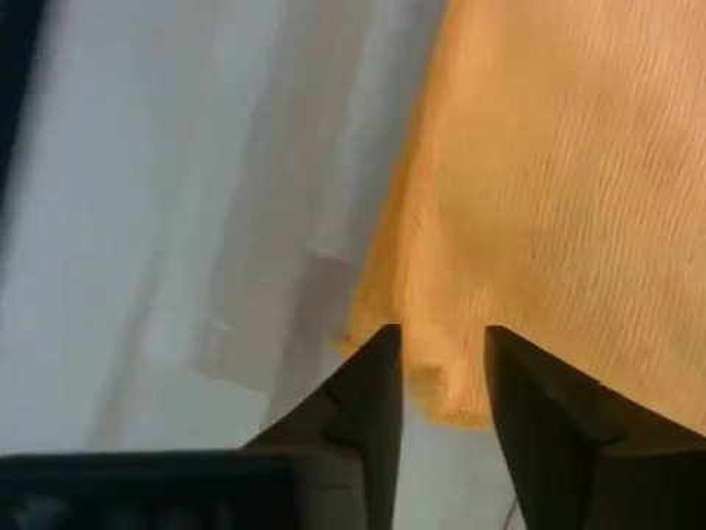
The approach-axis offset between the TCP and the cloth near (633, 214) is 4 centimeters.
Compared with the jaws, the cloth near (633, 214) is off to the right.
